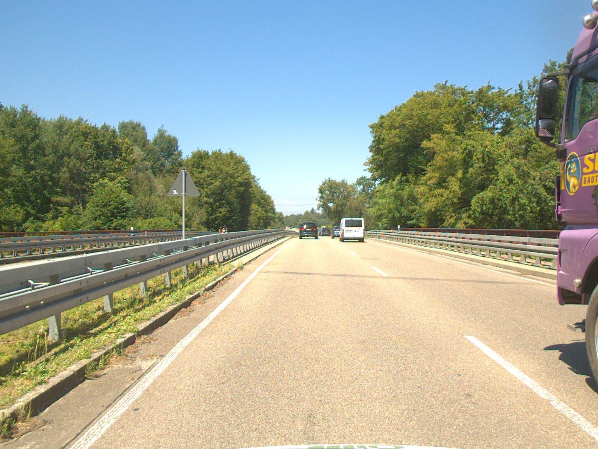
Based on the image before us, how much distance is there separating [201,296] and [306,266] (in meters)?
6.97

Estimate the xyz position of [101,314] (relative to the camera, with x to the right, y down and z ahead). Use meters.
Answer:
(-2.81, 1.23, 8.76)

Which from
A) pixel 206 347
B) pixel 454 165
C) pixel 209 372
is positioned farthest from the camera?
pixel 454 165

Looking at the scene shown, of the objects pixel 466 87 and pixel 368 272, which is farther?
pixel 466 87

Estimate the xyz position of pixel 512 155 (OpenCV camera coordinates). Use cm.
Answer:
(1704, -521, 4741)

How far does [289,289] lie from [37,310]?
719cm

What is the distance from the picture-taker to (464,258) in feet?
73.4

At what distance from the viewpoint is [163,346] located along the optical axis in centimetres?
718

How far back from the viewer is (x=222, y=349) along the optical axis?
277 inches

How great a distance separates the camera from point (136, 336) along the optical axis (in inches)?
291

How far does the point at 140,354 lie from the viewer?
6749 millimetres

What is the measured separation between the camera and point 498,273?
1586 centimetres

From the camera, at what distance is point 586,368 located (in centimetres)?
600

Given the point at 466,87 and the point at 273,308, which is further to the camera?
the point at 466,87

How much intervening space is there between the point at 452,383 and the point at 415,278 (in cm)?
910

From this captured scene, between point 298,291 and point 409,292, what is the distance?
2260mm

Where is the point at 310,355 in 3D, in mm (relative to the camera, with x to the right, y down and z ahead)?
(129, 1366, 6610)

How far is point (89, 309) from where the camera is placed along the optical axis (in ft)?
30.7

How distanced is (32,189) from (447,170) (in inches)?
2058

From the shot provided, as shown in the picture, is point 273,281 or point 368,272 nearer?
point 273,281

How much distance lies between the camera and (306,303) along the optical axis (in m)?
10.6

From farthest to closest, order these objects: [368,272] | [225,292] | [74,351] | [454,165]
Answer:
[454,165] → [368,272] → [225,292] → [74,351]

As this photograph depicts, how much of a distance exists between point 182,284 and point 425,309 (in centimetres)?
540
